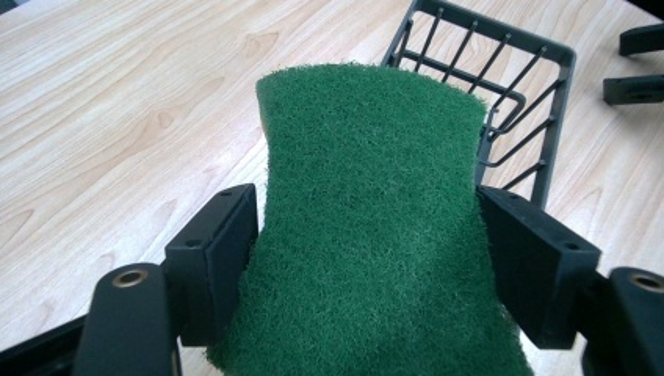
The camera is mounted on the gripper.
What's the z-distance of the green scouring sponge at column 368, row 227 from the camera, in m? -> About 0.076 meters.
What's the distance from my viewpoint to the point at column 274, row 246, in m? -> About 0.075 meters.
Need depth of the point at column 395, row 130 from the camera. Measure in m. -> About 0.085 meters.
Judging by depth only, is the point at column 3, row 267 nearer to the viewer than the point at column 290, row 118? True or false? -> False.
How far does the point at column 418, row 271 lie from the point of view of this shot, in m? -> About 0.074 meters.
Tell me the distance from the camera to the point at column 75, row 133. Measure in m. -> About 0.252 meters.
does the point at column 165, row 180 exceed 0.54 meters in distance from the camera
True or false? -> False.
